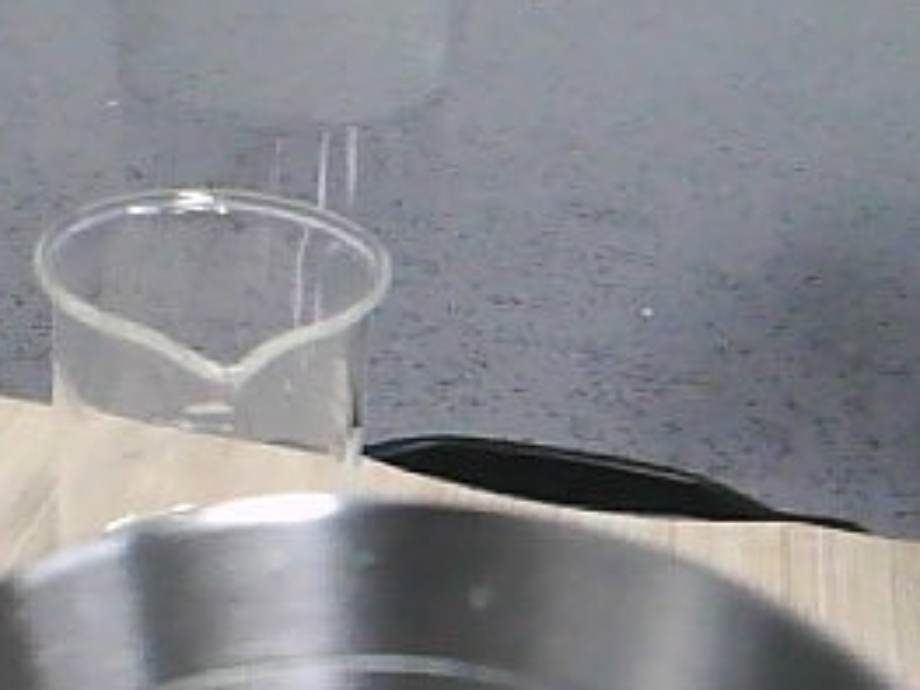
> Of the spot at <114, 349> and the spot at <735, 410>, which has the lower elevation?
the spot at <735, 410>
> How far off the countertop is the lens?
181 millimeters
